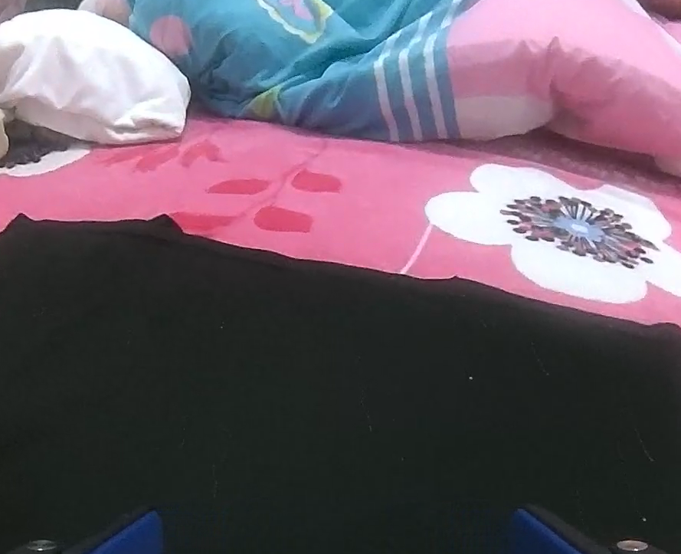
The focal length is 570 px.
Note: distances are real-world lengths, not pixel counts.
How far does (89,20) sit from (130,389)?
54.8cm

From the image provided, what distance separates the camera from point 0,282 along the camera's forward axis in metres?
0.305

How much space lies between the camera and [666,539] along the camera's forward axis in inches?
6.52

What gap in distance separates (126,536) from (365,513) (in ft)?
0.321

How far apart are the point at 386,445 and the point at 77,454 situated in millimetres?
120

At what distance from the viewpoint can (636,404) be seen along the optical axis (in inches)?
9.14

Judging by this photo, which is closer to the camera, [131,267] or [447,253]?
[131,267]

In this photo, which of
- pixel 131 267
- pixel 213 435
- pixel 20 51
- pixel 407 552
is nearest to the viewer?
pixel 407 552

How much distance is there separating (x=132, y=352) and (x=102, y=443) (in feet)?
0.196

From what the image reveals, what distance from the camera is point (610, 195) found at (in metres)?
0.520

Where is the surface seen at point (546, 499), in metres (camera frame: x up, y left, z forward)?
(-0.078, -0.076, 0.186)

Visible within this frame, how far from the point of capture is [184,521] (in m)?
0.174

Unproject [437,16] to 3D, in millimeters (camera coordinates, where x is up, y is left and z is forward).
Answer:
(295, -106, 586)

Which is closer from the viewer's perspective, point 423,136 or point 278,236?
point 278,236

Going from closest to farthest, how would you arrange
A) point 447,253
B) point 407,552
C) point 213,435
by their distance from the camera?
point 407,552 < point 213,435 < point 447,253

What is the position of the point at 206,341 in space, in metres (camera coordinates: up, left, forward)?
(-0.030, 0.064, 0.265)

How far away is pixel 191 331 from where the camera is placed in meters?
0.271

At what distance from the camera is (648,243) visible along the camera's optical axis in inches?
17.28

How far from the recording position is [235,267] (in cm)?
32.8

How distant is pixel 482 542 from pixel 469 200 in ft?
1.157

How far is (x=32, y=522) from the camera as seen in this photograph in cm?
16.6

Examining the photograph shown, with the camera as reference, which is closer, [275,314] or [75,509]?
[75,509]

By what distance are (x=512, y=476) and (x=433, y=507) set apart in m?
0.035
